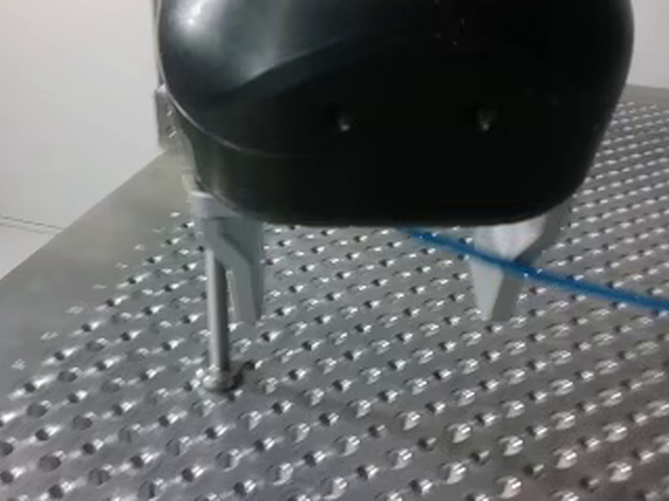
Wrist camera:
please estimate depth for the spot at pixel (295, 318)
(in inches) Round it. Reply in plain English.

The depth is 12 in.

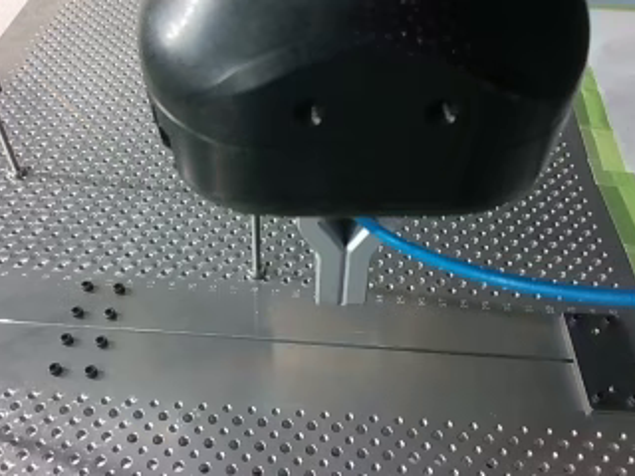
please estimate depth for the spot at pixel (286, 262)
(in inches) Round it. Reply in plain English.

The depth is 24 in.

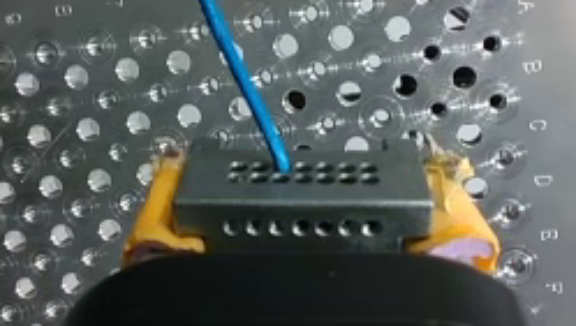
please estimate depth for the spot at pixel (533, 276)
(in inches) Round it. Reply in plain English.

The depth is 10 in.

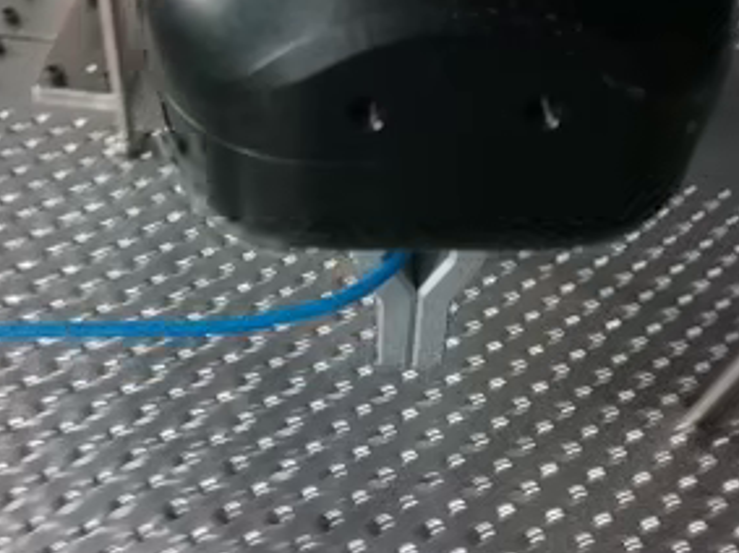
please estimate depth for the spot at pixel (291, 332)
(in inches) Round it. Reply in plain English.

The depth is 14 in.

